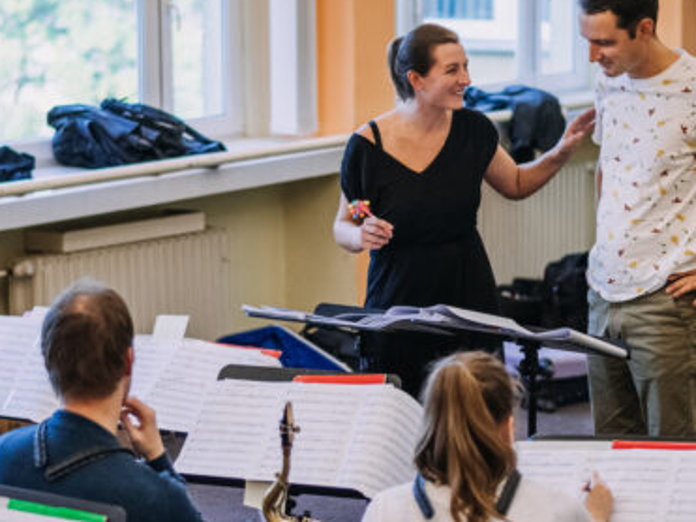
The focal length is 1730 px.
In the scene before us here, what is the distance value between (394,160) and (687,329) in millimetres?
913

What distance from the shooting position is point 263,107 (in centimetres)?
729

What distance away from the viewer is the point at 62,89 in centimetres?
648

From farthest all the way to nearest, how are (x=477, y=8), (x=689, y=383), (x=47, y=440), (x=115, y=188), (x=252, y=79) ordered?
(x=477, y=8) > (x=252, y=79) > (x=115, y=188) > (x=689, y=383) > (x=47, y=440)

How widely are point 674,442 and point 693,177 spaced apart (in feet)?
3.60

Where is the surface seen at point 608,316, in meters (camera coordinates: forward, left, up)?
(4.26, -0.64, -0.14)

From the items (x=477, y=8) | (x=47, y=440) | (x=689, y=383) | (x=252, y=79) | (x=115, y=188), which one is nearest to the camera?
(x=47, y=440)

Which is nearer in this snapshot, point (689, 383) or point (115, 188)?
point (689, 383)

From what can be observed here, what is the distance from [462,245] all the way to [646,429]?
2.31ft

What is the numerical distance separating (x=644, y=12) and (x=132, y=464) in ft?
6.06

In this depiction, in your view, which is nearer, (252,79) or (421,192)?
(421,192)

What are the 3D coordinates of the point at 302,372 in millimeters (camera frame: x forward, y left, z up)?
(3636, 95, -235)

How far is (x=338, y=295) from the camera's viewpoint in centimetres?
726

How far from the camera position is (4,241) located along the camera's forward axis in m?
6.13

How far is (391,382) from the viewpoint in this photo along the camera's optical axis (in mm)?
3571

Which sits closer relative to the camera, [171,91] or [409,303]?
[409,303]

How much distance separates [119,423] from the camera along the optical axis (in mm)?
3217

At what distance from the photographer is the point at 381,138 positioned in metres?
4.61

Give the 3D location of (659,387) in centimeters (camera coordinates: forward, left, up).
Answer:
(413, -74, -30)

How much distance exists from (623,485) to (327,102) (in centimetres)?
422

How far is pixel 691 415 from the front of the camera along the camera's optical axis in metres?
4.18

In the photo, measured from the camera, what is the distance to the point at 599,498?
126 inches

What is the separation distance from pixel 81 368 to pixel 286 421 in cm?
53
